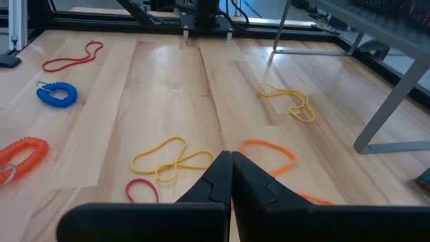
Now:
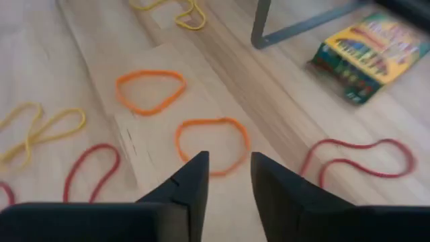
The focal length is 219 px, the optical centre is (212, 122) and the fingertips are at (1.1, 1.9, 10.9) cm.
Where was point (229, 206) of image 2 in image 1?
out of view
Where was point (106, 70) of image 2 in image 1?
[234, 132]
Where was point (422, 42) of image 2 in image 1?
out of view
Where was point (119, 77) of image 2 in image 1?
[245, 140]
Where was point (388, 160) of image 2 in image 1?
out of view
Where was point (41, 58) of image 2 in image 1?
[190, 109]
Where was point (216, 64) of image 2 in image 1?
[320, 154]
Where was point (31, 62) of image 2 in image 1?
[183, 110]
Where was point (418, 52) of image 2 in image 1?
out of view
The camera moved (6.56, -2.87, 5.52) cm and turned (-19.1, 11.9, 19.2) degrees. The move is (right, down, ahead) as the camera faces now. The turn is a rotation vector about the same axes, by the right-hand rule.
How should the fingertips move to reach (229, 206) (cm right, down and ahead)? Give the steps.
Match in image 1: out of view, so can't triangulate
Depth by eye ≈ 16.0 cm
Right of the camera = (x − centre x) × depth / focal length = (229 − 212) × 16.0 / 219 = 1.2 cm
Down from the camera = (y − centre y) × depth / focal length = (206 − 122) × 16.0 / 219 = 6.1 cm
From the fingertips = (right, down, depth) − fingertips = (1.2, 6.1, 16.0) − (1.1, 1.9, 10.9) = (0.1, 4.2, 5.1) cm
Would the fingertips close on that exact spot? no
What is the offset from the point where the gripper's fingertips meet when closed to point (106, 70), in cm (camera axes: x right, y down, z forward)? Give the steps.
Match in image 1: (234, 132)
Lens distortion: small
Corrected for the turn = (234, 132) rotated by (19.1, -11.9, -19.2) degrees = (178, 58)
Shift in x = 178 − 106 = 72 px
Pixels from centre = 178 − 212 = -34 px
Depth = (focal length × move right − pixels from centre × move ahead) / shift = (219 × 6.56 − (-34) × 5.52) / 72 = (1436.64 − (-187.68)) / 72 = 1624.32 / 72 = 22.6 cm
Right of the camera ≈ -11.1 cm
Down from the camera ≈ -5.4 cm
From the fingertips = (right, down, depth) − fingertips = (-11.1, -5.4, 22.6) − (1.1, 1.9, 10.9) = (-12.2, -7.3, 11.7) cm
Would the fingertips close on that exact spot? no
